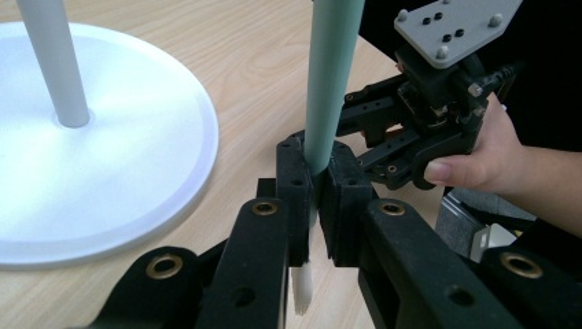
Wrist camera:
What's the distance to pixel (228, 73) from the camera position?
Answer: Approximately 31.1 cm.
dist pixel (409, 246) to the brush at (330, 88)?
Answer: Approximately 4.1 cm.
Could you estimate how far pixel (245, 108) is from the camera?
Answer: Approximately 29.4 cm.
For this image, determine the depth of pixel (467, 106).
Answer: Approximately 17.3 cm.
